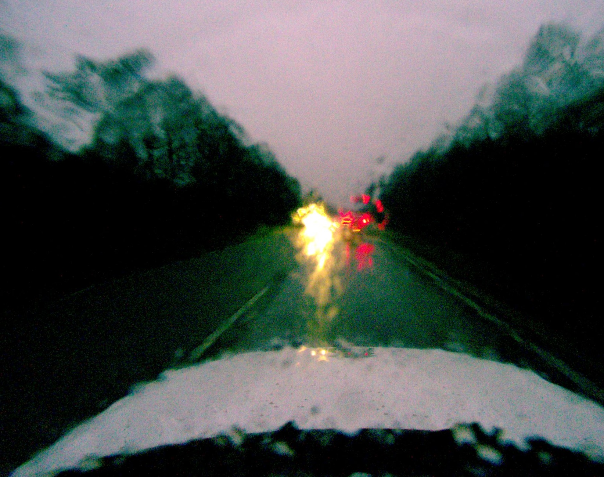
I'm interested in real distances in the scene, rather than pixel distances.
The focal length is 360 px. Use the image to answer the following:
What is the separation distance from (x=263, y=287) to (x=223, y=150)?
27.6 m

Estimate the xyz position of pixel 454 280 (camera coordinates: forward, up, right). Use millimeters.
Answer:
(8103, -981, 3569)

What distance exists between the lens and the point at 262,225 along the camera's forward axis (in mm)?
39763

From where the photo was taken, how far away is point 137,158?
18.8 m

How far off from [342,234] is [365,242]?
1537 millimetres

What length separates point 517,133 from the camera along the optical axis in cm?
1989

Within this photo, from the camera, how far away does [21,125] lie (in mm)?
14750

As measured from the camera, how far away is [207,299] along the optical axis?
22.6 ft

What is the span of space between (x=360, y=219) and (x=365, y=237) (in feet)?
3.99

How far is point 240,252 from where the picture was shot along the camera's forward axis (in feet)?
48.8

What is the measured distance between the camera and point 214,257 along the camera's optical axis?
1314 centimetres

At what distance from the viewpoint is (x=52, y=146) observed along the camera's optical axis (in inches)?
584

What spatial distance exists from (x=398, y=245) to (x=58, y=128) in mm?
15594

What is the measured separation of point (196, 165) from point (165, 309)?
19.3 metres

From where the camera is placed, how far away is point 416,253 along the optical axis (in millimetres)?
13058

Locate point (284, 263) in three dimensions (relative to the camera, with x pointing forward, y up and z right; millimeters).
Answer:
(11520, -771, -546)

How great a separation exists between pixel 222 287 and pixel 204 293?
0.53 m

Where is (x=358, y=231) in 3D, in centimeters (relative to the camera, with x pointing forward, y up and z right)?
(2258, 41, 363)
